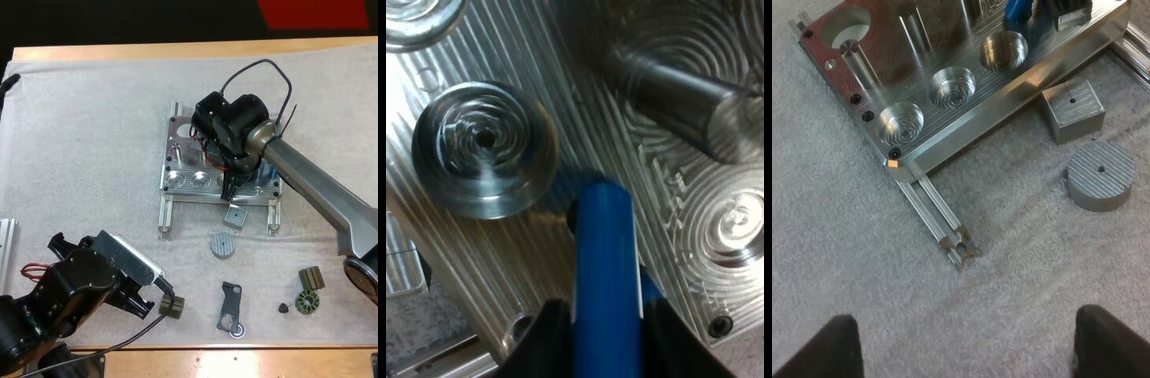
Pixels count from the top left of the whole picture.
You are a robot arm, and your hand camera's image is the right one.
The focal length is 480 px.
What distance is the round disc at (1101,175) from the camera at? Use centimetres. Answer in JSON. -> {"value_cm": 36.9}
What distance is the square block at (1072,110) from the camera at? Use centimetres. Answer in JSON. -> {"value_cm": 39.5}
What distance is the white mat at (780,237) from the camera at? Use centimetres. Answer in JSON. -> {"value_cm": 44.2}
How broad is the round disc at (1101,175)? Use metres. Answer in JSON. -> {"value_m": 0.050}
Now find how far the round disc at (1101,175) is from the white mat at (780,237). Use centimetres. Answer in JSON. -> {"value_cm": 28.6}
